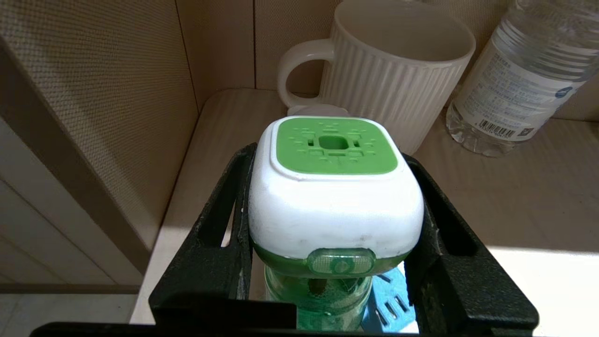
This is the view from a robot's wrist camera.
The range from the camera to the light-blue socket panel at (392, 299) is 153 millimeters.
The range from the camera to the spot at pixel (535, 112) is 225 millimeters.
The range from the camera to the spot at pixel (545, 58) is 200 millimeters.
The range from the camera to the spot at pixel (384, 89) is 195 millimeters.
